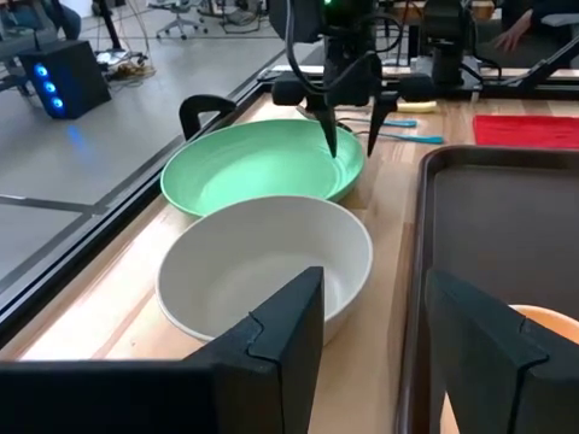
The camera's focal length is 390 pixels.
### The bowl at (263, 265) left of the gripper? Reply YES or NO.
YES.

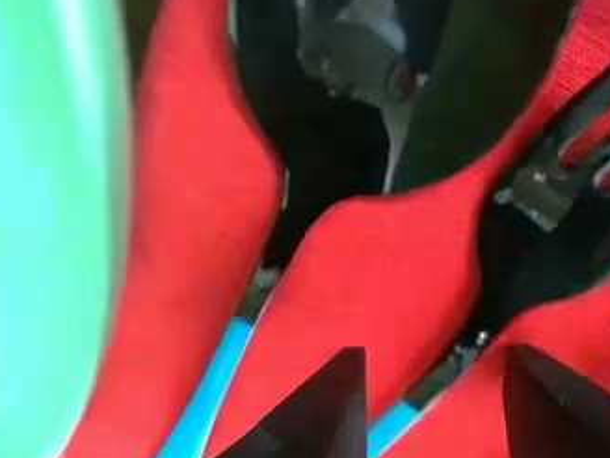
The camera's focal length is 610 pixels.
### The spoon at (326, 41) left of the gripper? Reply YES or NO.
YES.

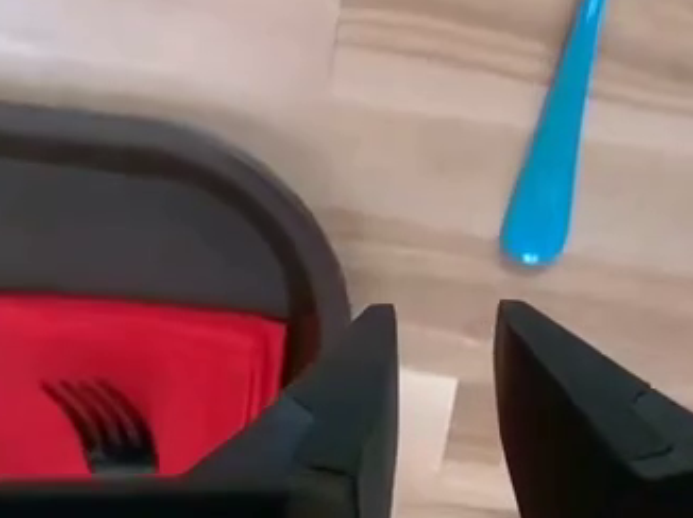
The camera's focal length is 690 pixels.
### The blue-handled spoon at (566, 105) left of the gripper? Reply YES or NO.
NO.

